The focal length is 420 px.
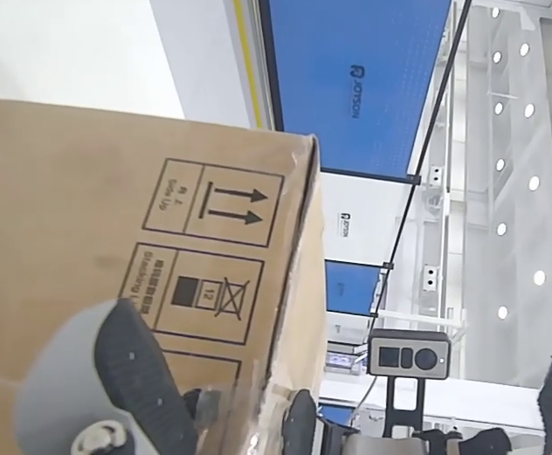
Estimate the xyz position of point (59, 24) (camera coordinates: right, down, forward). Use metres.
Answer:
(-0.121, -0.113, 0.279)

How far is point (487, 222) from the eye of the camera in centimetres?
657.6

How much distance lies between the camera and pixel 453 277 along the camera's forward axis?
247.88 inches

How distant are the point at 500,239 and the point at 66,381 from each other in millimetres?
7151

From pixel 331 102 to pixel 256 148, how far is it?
2685mm

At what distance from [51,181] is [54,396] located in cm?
12.3

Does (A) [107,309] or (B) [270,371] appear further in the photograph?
(B) [270,371]

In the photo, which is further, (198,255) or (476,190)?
(476,190)

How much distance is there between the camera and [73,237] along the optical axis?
0.563 feet

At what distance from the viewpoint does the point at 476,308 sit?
6.036 metres

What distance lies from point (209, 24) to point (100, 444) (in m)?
2.180

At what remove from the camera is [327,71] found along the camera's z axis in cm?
259.2

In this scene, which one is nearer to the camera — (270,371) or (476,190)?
(270,371)

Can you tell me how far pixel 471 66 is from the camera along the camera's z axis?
7.581 m

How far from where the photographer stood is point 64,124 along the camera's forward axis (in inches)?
8.05

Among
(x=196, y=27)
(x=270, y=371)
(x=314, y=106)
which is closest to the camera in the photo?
(x=270, y=371)

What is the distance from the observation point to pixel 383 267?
13.113 feet

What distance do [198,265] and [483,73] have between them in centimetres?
873.0

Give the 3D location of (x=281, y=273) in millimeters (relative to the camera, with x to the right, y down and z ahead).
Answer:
(2, 17, 157)

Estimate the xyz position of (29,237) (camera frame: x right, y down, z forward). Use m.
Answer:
(-0.092, 0.004, 0.174)

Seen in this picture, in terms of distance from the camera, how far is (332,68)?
8.446 ft

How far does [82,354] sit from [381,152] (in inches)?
118.19

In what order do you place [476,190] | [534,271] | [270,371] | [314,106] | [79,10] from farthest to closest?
[476,190]
[534,271]
[314,106]
[79,10]
[270,371]
